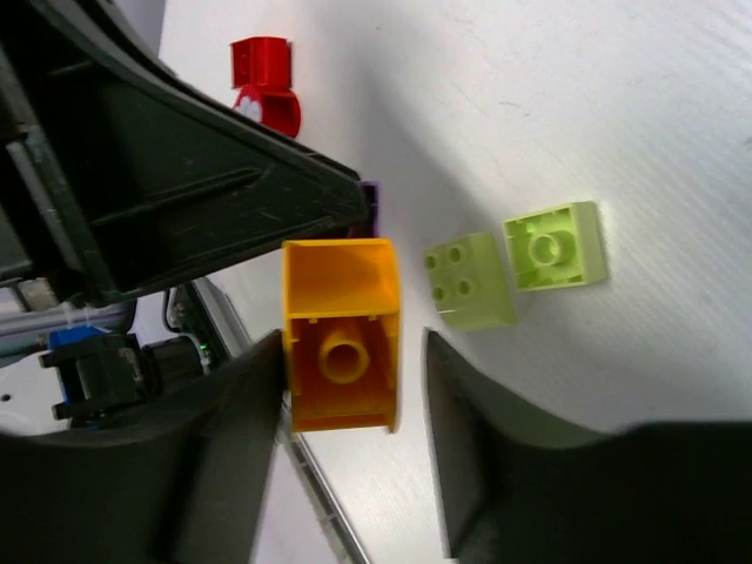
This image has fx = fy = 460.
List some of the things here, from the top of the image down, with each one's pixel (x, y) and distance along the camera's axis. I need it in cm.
red toy block: [261, 61]; 31.8 cm
purple toy block: [368, 229]; 15.4 cm
light green toy block: [559, 247]; 18.0 cm
light green toy block: [469, 287]; 21.7 cm

